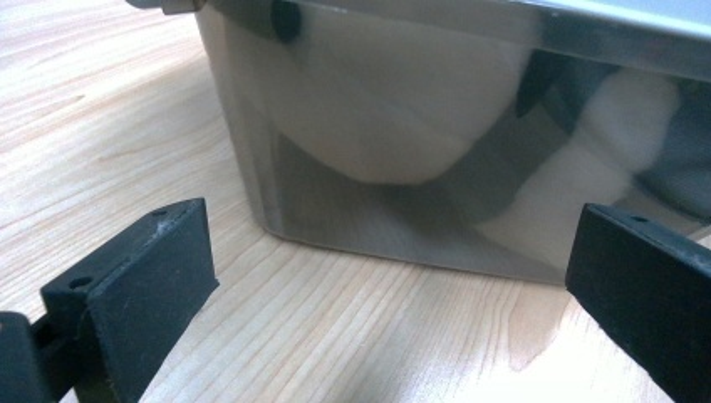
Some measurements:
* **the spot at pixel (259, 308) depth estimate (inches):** 6.2
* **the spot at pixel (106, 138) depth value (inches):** 8.1
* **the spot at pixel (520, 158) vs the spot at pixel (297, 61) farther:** spot at pixel (520, 158)
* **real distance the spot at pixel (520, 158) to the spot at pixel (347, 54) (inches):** 2.5
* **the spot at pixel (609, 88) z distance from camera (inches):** 3.4
